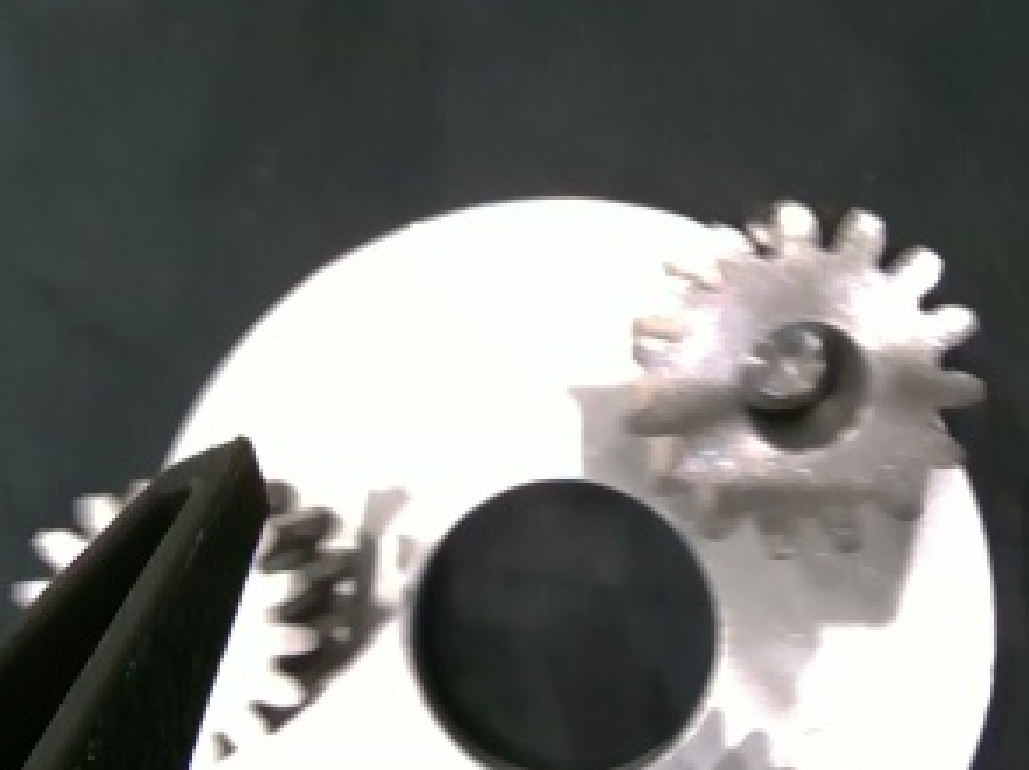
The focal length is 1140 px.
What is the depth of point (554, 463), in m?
0.18
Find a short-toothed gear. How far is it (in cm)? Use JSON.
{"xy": [796, 386], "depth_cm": 15.0}
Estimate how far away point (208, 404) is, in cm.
18.0
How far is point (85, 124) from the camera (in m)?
0.19
